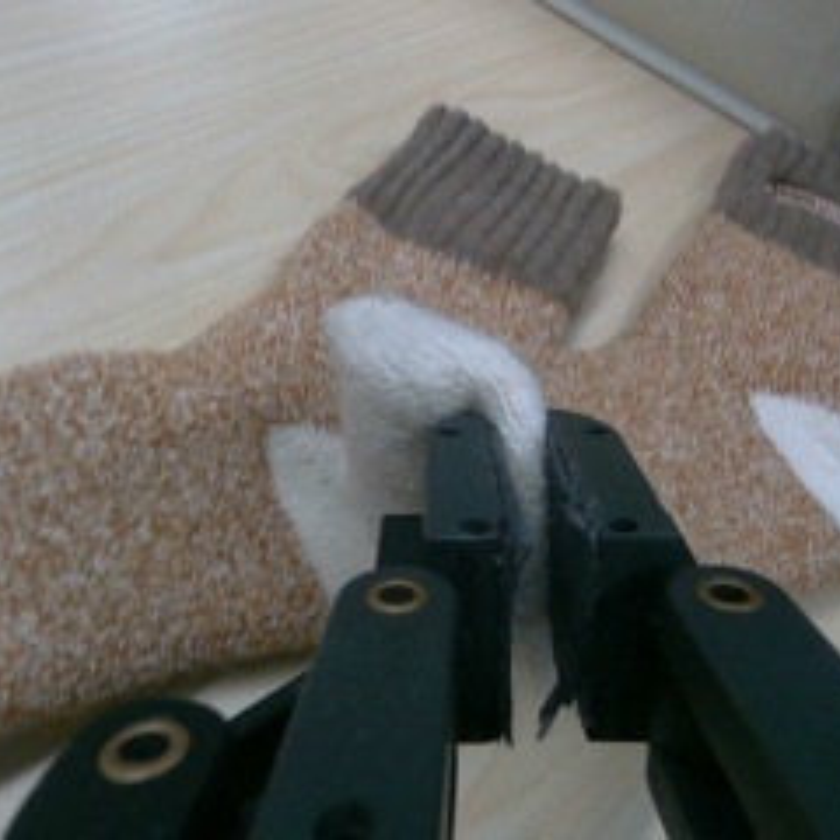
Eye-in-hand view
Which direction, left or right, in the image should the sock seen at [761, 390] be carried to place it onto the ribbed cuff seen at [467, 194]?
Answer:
Left.
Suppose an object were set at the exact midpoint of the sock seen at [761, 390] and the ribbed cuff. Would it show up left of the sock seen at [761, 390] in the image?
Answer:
Yes.
